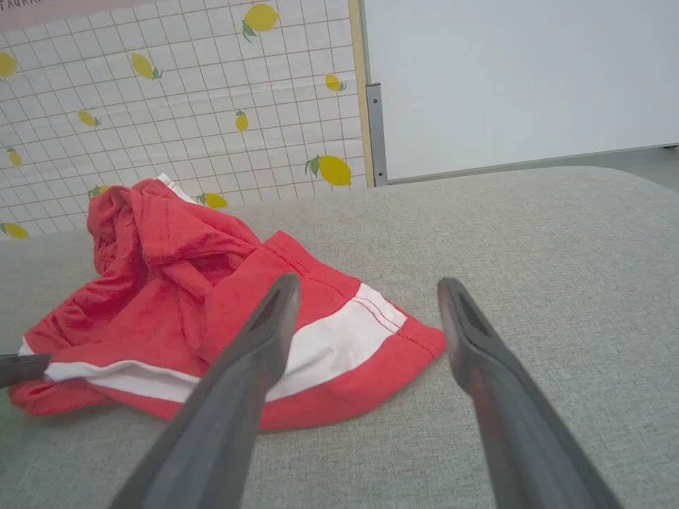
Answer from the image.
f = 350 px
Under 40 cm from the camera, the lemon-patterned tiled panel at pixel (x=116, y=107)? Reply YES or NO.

NO

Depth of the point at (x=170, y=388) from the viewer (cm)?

Depth: 19.4 cm.

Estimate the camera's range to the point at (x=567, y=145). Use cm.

That's 108.9 cm.

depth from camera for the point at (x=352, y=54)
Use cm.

78.5 cm or so.

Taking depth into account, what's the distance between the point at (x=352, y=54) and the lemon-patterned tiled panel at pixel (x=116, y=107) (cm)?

57.5 cm

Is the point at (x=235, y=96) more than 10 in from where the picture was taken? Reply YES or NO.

YES

